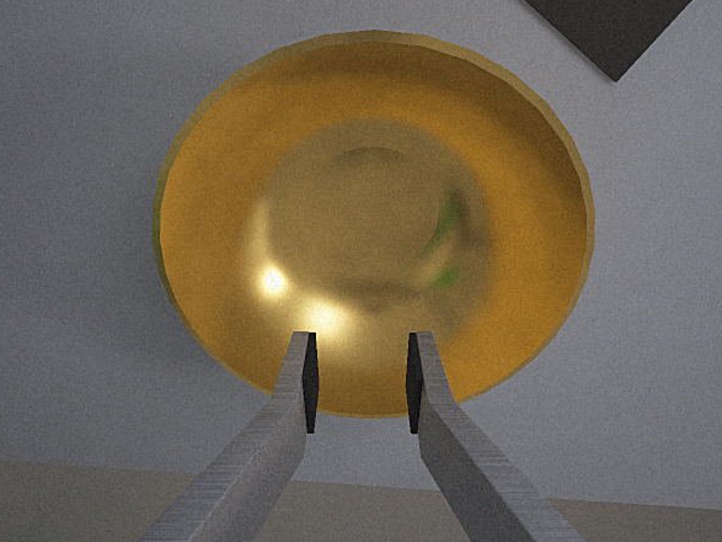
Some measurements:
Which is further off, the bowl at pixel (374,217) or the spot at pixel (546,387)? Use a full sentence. In this photo, of the bowl at pixel (374,217) and the spot at pixel (546,387), the more distant one is the spot at pixel (546,387).
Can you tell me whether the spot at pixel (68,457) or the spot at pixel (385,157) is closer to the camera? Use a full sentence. Between the spot at pixel (68,457) and the spot at pixel (385,157), the one that comes first in depth is the spot at pixel (385,157).
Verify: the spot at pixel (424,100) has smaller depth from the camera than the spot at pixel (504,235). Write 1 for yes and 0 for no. 1
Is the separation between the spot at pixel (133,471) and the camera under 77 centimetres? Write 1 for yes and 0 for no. 0
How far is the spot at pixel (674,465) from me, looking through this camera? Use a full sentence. The depth at the spot at pixel (674,465) is 33.6 centimetres.
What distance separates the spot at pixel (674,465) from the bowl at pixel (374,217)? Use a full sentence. As the crow flies, the spot at pixel (674,465) to the bowl at pixel (374,217) is 31.5 centimetres.
